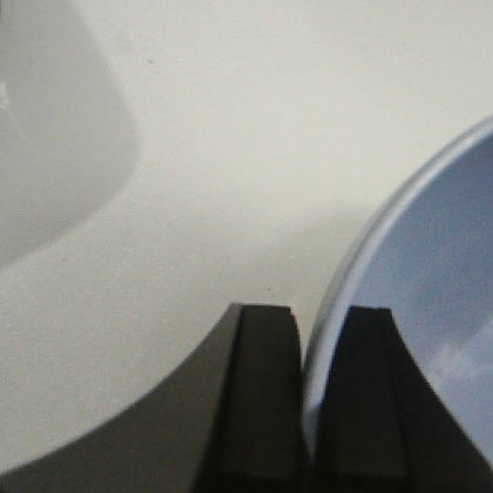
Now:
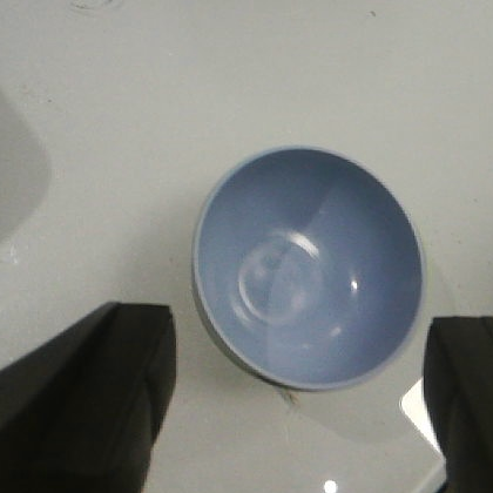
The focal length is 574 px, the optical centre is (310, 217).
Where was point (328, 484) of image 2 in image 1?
out of view
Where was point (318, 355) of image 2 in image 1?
hidden
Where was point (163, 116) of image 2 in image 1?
[280, 105]
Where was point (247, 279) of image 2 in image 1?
hidden
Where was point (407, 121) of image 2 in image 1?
out of view
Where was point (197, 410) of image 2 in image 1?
hidden
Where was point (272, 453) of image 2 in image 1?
out of view
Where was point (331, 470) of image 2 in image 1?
out of view
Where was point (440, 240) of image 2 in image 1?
out of view
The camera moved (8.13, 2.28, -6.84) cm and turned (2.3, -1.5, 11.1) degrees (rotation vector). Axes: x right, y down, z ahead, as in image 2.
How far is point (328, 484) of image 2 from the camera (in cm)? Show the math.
Same point in image 1: out of view, so can't triangulate
Depth ~ 33.9 cm
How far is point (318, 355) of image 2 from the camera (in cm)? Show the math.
Same point in image 1: hidden, so can't triangulate
Depth ~ 32.9 cm
